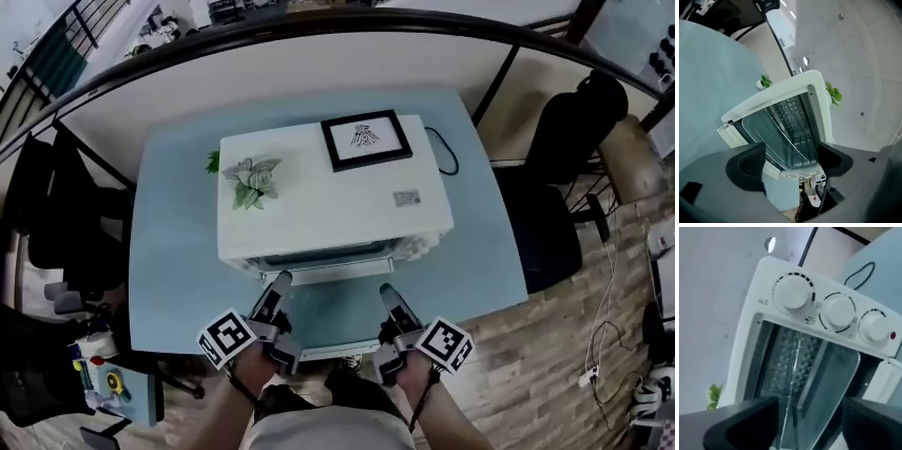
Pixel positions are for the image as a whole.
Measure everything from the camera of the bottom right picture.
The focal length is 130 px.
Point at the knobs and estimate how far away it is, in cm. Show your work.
Position in the image: (838, 311)
Endpoints: (831, 327), (845, 295)
Size in pixels = √((845 - 831)² + (327 - 295)²) = 35 px
Actual size ≈ 4.4 cm
Depth = focal length · actual size / size in pixels = 130 · 4.4 / 35 = 16.3 cm
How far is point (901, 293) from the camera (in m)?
0.26
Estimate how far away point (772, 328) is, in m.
0.23
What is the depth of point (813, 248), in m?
0.73
